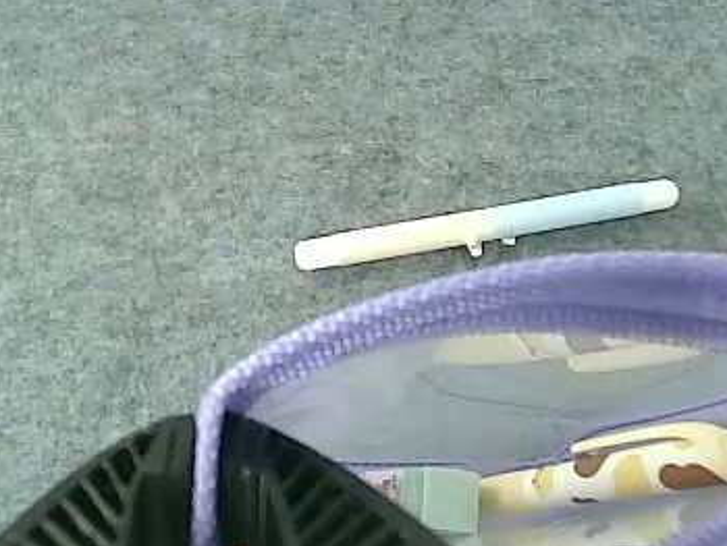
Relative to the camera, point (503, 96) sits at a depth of 34.0 cm.
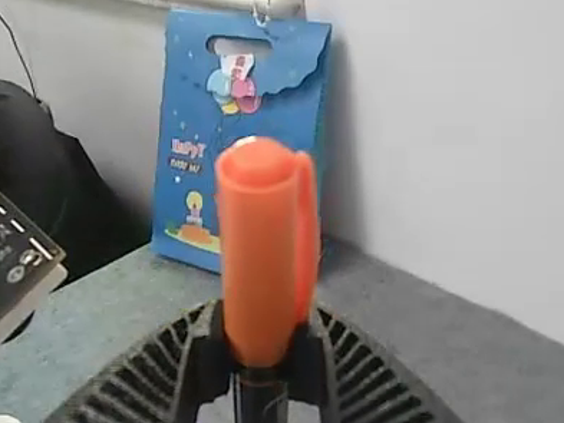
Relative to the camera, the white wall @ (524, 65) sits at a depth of 51.2 cm.
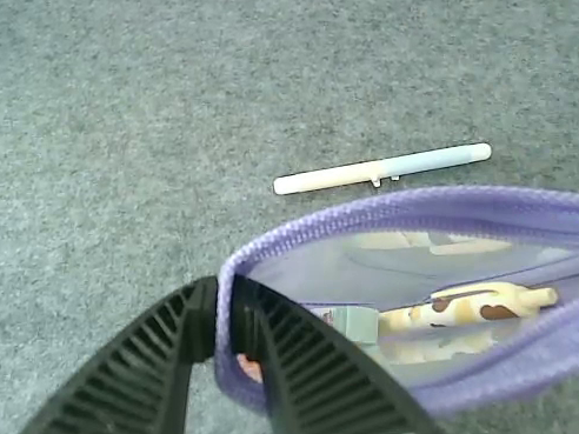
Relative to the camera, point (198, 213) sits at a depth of 31.5 cm.
